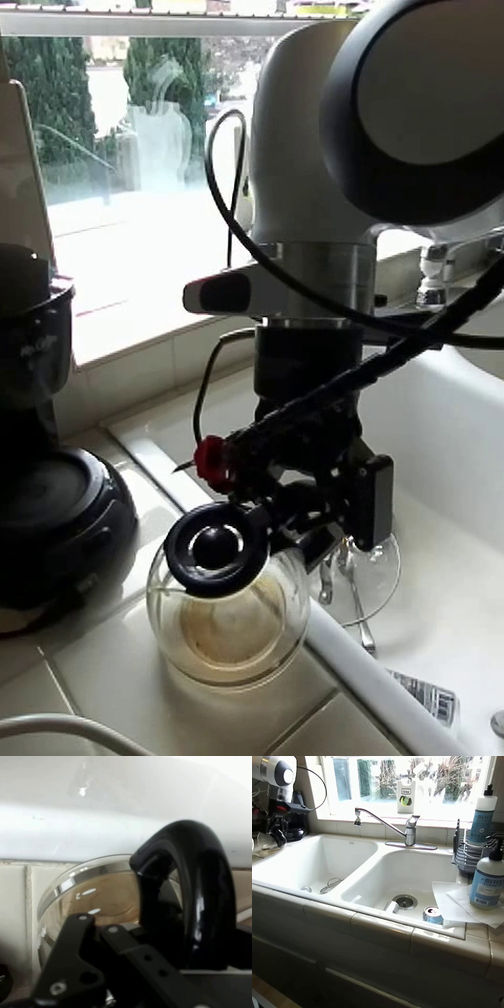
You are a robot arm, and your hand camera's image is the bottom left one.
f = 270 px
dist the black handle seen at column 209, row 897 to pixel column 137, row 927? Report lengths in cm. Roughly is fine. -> 4 centimeters
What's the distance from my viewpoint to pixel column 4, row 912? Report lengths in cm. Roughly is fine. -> 22 centimeters
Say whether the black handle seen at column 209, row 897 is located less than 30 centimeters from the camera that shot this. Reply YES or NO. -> YES
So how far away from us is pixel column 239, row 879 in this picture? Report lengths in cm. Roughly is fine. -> 26 centimeters
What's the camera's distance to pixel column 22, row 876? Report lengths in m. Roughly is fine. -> 0.21 meters
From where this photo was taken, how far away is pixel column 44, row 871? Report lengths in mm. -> 207 millimeters
